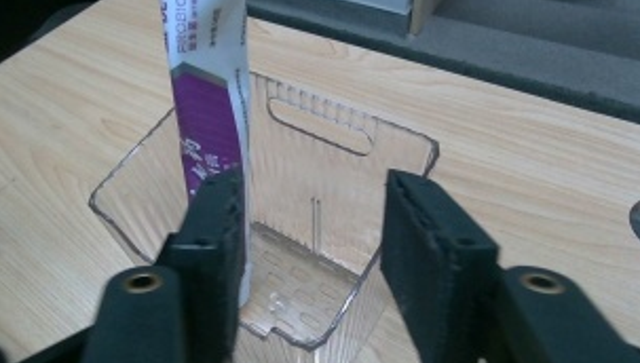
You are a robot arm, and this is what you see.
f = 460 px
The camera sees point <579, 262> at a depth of 27.4 centimeters.
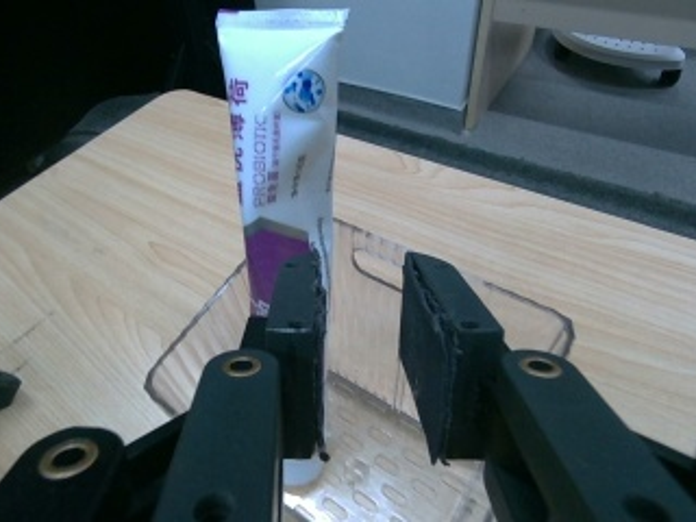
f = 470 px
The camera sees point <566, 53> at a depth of 170.5 centimeters.
